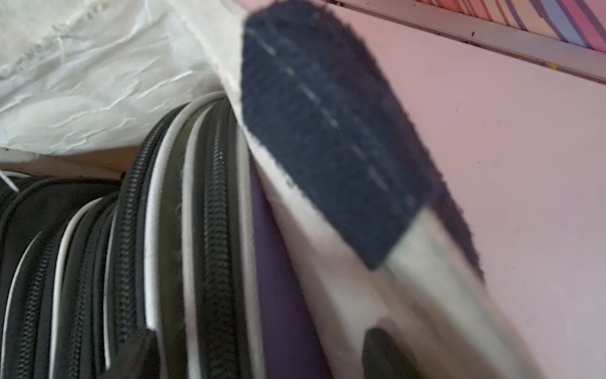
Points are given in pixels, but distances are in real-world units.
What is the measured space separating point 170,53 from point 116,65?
0.02 meters

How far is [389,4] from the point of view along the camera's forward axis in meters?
0.36

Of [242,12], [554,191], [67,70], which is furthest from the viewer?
[554,191]

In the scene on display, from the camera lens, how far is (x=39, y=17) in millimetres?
108

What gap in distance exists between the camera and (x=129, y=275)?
0.11 metres

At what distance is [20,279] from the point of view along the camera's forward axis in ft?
0.50

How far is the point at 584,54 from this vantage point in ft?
1.06

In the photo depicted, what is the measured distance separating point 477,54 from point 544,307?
0.17m

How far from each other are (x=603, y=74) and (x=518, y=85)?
0.06m

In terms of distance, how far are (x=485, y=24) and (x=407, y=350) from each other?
0.33 m

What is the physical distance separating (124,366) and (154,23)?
9.5cm

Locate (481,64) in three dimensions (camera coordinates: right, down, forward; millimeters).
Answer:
(139, -94, 318)

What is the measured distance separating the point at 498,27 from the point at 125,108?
0.31 meters

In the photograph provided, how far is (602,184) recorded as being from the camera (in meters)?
0.28

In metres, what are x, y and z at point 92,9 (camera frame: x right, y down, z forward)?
(-0.067, -0.053, 0.111)

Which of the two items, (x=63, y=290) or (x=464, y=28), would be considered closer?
(x=63, y=290)

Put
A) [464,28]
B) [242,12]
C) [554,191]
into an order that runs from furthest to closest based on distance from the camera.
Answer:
[464,28], [554,191], [242,12]

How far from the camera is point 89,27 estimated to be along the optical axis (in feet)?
0.39

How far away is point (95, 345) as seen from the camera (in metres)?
0.13

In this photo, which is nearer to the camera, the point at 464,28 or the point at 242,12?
the point at 242,12

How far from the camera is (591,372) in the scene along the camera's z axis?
0.859 ft

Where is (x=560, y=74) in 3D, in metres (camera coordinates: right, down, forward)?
(0.191, -0.083, 0.310)

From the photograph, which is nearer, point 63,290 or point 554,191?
point 63,290
